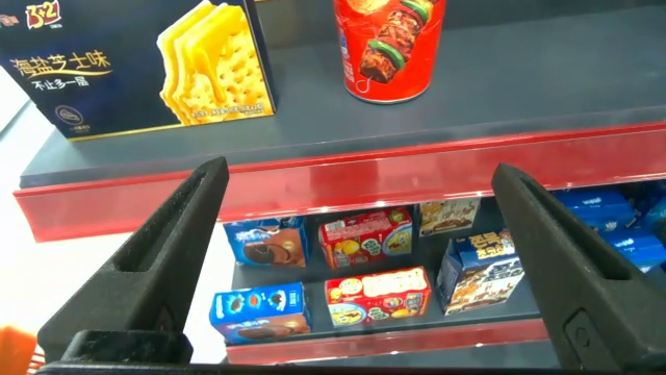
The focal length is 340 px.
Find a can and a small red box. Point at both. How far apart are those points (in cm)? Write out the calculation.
Can: pixel (389, 29), depth ≈ 20.4 cm
Small red box: pixel (368, 238), depth ≈ 53.2 cm
Offset in the image plane ≈ 17.1 cm
Depth offset = 53.2 − 20.4 = 32.8 cm
Distance = √(offset in the image plane² + depth offset²) = √(17.1² + 32.8²) = 37.0 cm
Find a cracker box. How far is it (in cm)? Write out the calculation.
Location: (368, 298)
Edge pixels: (328, 304), (430, 289)
Size in pixels = √((430 − 328)² + (304 − 289)²) = 103 px
Actual size ≈ 14.2 cm
Distance = focal length × actual size ÷ size in pixels = 340 × 14.2 ÷ 103 = 46.9 cm
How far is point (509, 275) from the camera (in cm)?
44.8
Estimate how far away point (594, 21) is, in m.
0.299
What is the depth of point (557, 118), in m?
0.224
